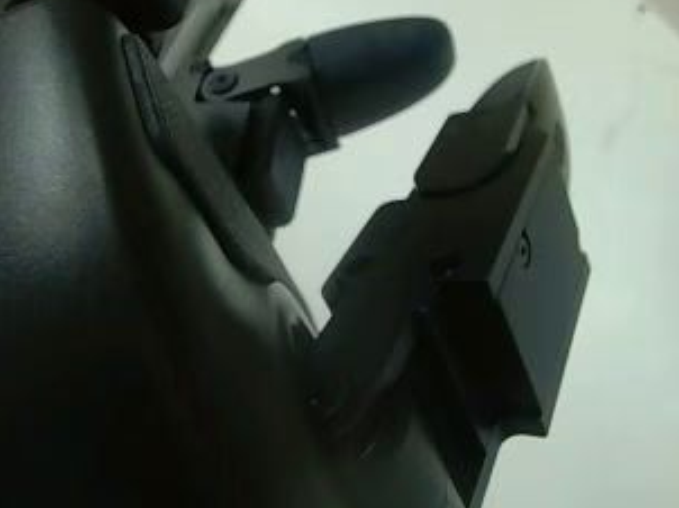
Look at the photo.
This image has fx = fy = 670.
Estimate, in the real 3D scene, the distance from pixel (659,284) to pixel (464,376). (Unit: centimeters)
18.5 centimeters
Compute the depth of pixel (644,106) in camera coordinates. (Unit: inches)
10.1 inches
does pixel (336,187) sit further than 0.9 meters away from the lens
No
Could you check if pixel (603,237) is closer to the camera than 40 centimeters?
Yes
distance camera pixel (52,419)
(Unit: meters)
0.049 meters
